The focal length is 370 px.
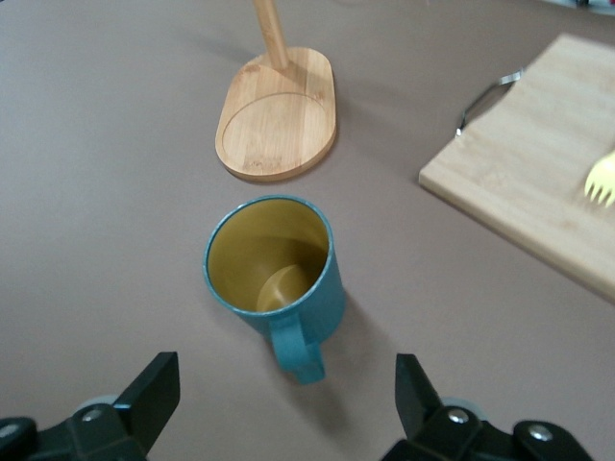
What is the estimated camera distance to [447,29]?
0.47 metres

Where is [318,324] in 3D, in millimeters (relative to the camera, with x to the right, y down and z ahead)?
(5, 61, 253)

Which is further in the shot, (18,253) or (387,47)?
(387,47)

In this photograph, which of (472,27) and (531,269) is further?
(472,27)

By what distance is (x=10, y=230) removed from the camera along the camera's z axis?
42.3 cm

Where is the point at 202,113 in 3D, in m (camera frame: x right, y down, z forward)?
(-0.137, -0.152, 0.468)

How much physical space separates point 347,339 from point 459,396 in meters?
0.09

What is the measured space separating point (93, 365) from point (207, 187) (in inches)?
7.73

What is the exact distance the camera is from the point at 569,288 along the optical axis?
0.900 ft

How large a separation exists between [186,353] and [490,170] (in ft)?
0.99

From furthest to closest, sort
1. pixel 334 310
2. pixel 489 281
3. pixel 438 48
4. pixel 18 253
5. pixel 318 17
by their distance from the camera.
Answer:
pixel 318 17
pixel 438 48
pixel 18 253
pixel 489 281
pixel 334 310

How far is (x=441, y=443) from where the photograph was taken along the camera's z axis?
91 millimetres

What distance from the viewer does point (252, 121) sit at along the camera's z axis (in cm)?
42.7

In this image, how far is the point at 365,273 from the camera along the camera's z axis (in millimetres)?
313

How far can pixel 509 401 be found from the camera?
24.4 centimetres

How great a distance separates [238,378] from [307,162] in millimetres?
212

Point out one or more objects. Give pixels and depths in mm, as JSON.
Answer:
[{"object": "cup", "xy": [273, 273], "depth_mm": 322}]

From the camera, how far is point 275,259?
12.26 inches
